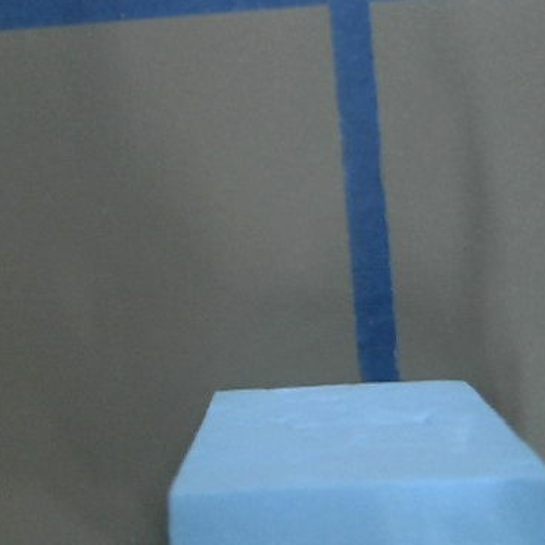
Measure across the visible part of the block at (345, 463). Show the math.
Physical size ≈ 6.0 cm
Edge pixels: (183, 463), (542, 463)
Size in the image = 542 - 183 = 359 px
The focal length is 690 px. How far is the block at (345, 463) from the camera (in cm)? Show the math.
Distance from the camera = focal length * physical size / size in the image = 690 * 6.0 / 359 = 11.5 cm
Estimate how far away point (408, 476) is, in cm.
10.9
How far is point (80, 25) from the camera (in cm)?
17.2
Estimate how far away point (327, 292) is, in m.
0.176
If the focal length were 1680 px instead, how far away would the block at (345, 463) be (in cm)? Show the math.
Distance from the camera = focal length * physical size / size in the image = 1680 * 6.0 / 359 = 28.1 cm
